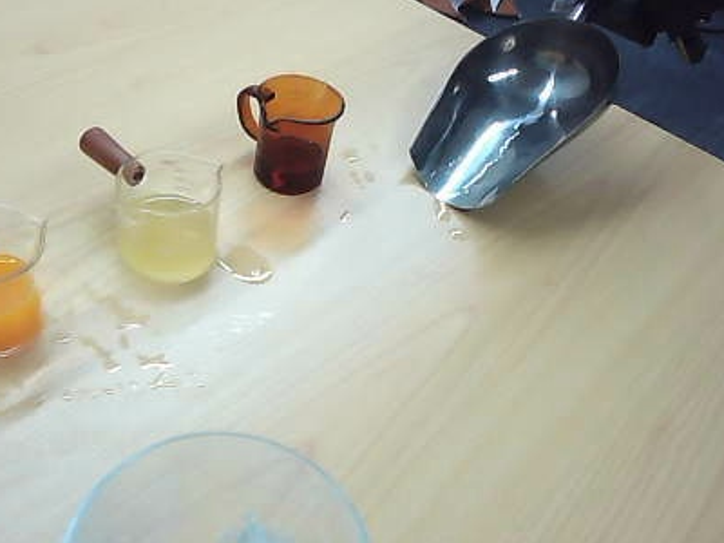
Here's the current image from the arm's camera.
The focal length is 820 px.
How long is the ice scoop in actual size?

17.2 cm

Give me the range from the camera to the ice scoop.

60.2 cm

